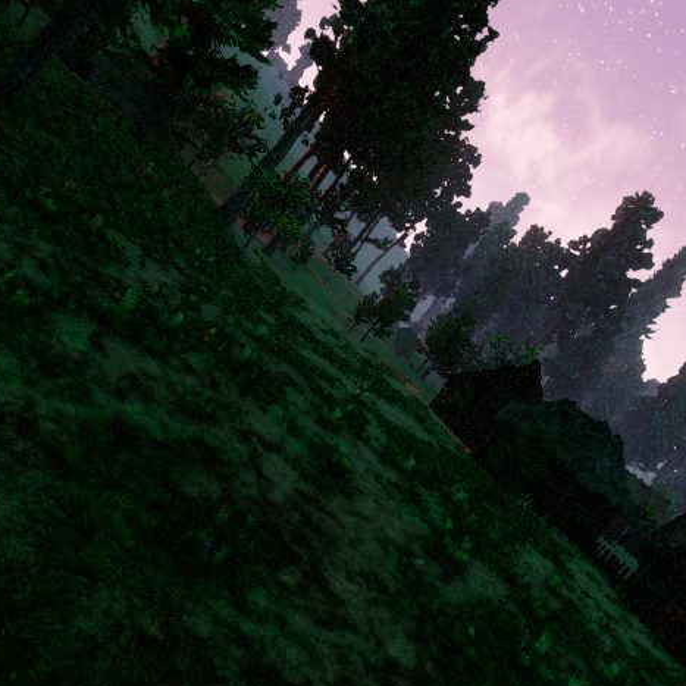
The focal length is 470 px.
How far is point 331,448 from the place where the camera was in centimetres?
999

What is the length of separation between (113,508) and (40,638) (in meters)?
1.67

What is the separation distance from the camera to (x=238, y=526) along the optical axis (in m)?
5.12

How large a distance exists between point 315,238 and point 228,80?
5638 cm

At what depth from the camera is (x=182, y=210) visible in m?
22.4

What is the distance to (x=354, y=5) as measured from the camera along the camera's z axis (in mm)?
26638

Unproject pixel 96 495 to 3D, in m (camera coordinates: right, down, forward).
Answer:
(-2.09, 1.32, 4.15)

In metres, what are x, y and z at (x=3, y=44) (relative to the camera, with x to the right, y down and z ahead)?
(-12.11, -10.68, 18.52)

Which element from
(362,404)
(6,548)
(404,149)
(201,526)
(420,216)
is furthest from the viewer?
(420,216)

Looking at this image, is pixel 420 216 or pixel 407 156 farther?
pixel 420 216

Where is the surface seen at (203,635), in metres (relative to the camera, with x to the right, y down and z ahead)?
(-1.06, 2.26, 3.62)

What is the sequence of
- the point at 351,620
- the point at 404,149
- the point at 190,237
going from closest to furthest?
the point at 351,620, the point at 190,237, the point at 404,149

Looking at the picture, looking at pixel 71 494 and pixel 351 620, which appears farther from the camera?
pixel 351 620

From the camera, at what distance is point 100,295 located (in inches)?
333

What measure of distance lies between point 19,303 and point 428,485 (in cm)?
1026

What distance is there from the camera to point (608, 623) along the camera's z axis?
500 inches

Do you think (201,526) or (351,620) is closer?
(201,526)

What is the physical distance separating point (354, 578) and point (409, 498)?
4.69m

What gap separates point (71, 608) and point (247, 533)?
2086 millimetres

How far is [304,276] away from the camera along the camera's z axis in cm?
5186

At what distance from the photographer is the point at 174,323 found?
384 inches

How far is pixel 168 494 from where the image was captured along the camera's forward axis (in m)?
4.97

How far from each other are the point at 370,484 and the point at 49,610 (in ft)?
24.6
